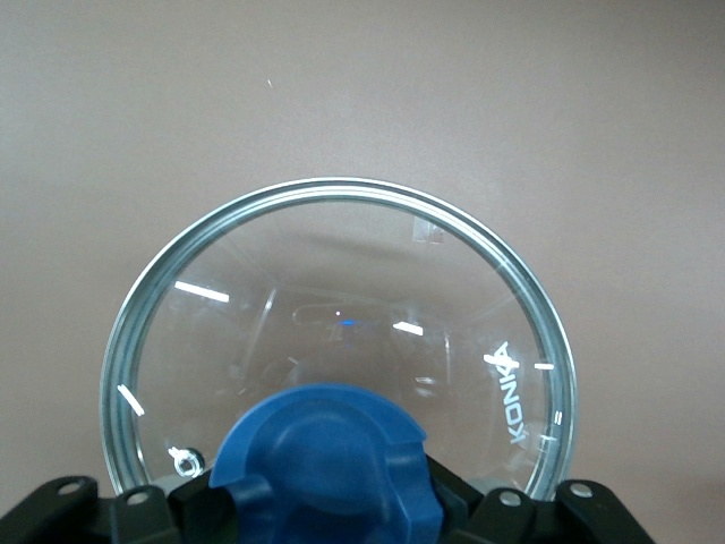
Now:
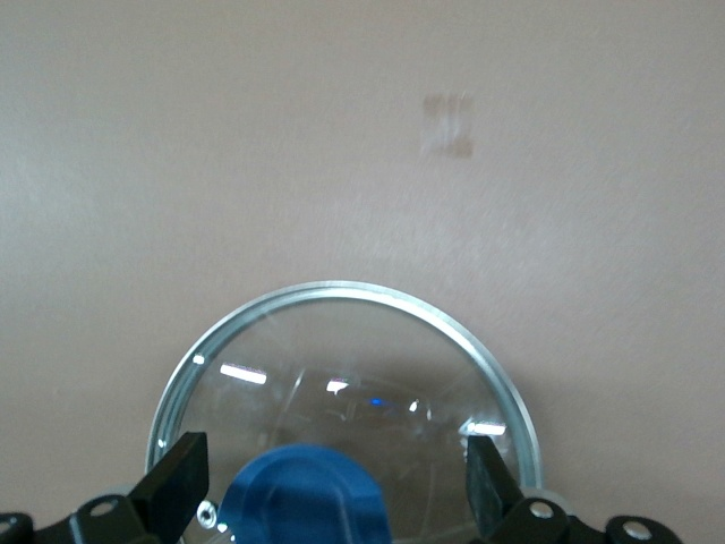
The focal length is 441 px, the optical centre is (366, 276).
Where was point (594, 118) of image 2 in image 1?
[508, 226]
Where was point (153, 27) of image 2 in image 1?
[239, 136]
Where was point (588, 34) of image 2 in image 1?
[511, 176]
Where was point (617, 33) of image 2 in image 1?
[527, 177]
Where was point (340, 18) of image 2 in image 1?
[366, 146]
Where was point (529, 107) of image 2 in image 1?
[474, 216]
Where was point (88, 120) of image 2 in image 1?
[195, 197]
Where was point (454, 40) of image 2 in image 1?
[435, 170]
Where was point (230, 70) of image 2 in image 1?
[293, 173]
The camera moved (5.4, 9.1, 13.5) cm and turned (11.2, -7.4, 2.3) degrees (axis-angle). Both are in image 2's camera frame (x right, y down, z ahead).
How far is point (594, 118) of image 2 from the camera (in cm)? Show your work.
In image 1: (508, 226)
Lens distortion: small
With the camera's turn undone = (508, 226) rotated by (-11.2, 7.4, -2.3) degrees = (573, 305)
Parallax in y = 305 - 118 = 187 px
Pixels from centre = 305 - 276 = 29 px
Depth = (focal length * move down - pixels from centre * move ahead) / parallax = (441 * 9.1 - 29 * 13.5) / 187 = (4013.1 - 391.5) / 187 = 3621.6 / 187 = 19.4 cm
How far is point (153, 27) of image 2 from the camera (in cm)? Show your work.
In image 1: (239, 136)
Lens distortion: small
With the camera's turn undone = (239, 136) rotated by (-11.2, 7.4, -2.3) degrees = (299, 233)
Parallax in y = 233 - 27 = 206 px
Pixels from centre = 233 - 276 = -43 px
Depth = (focal length * move down - pixels from centre * move ahead) / parallax = (441 * 9.1 - (-43) * 13.5) / 206 = (4013.1 - (-580.5)) / 206 = 4593.6 / 206 = 22.3 cm
